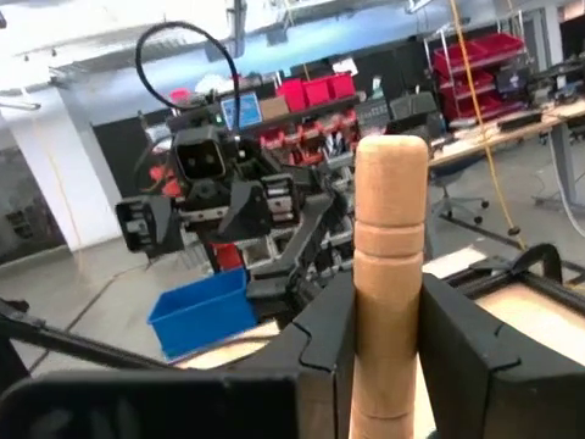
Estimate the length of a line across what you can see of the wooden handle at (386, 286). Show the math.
Physical size ≈ 1.5 cm
Edge pixels: (354, 286), (419, 287)
Size in pixels = √((419 - 354)² + (287 - 286)²) = 65 px
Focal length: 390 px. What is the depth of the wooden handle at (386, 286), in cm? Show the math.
Depth = focal length · physical size / size in pixels = 390 · 1.5 / 65 = 9.0 cm
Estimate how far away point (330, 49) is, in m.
4.631
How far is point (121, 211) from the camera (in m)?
0.392
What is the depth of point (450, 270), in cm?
72.3
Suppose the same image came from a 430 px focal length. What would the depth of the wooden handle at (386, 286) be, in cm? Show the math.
Depth = focal length · physical size / size in pixels = 430 · 1.5 / 65 = 9.9 cm
